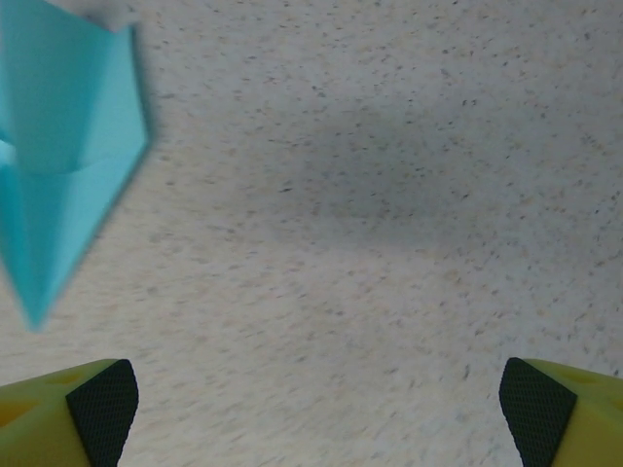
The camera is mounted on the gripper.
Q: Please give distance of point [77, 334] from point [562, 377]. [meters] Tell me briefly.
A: The real-world distance between point [77, 334] and point [562, 377] is approximately 0.243 meters.
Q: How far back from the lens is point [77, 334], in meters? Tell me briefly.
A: Relative to the camera, point [77, 334] sits at a depth of 0.224 meters.
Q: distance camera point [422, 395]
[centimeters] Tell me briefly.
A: Relative to the camera, point [422, 395] sits at a depth of 21.7 centimeters.
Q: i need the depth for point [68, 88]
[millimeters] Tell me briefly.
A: Relative to the camera, point [68, 88] sits at a depth of 237 millimeters.
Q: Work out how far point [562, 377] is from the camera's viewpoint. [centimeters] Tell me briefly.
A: Seen from the camera, point [562, 377] lies at a depth of 7.8 centimeters.
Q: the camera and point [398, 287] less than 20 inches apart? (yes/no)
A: Yes.
